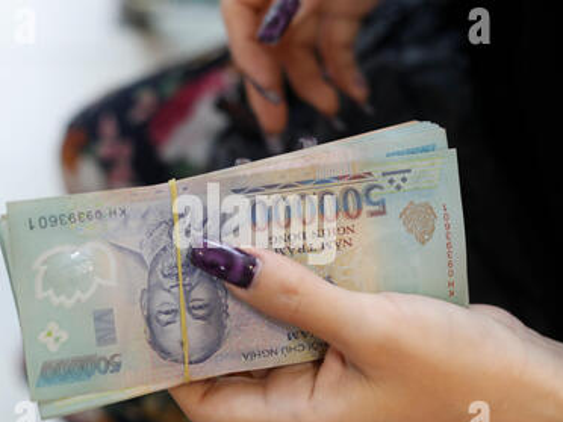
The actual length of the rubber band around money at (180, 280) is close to 7 cm.
